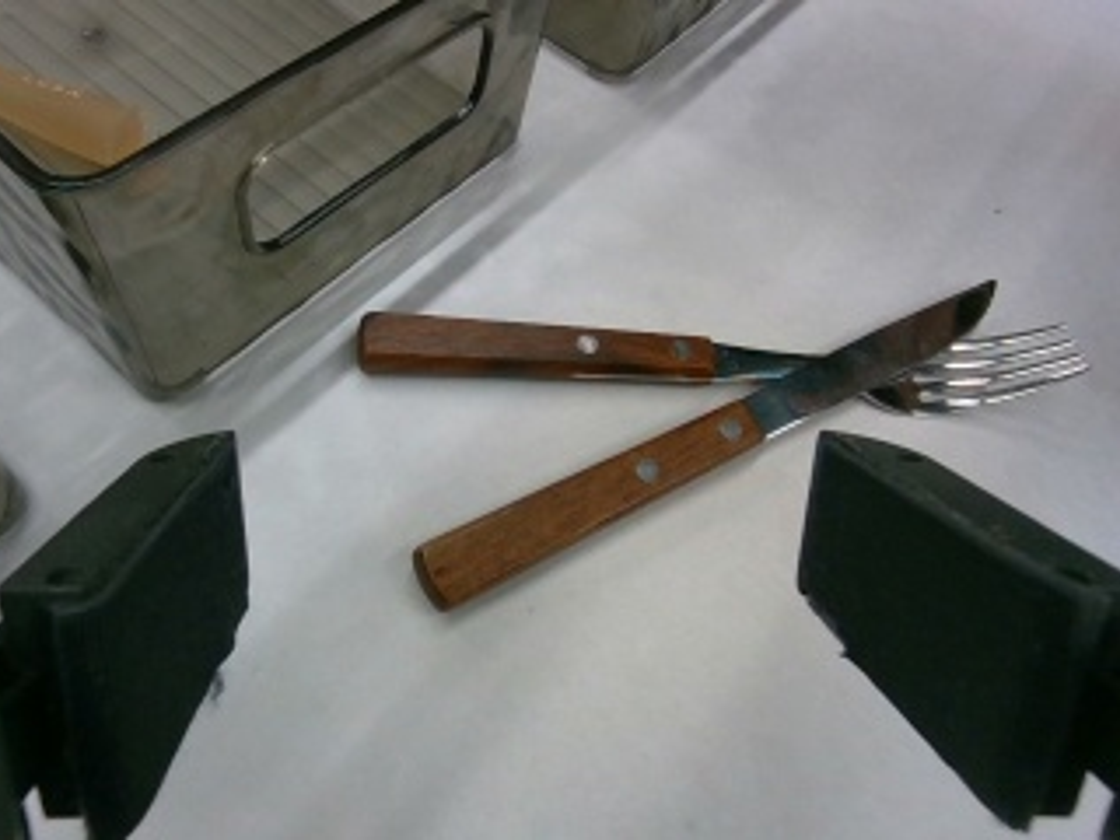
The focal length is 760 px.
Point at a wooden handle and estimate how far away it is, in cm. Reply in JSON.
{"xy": [530, 530], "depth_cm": 18.1}
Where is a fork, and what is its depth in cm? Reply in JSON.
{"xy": [999, 369], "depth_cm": 23.2}
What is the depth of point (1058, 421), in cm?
22.7
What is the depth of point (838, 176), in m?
0.269
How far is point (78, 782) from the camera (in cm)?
6.5
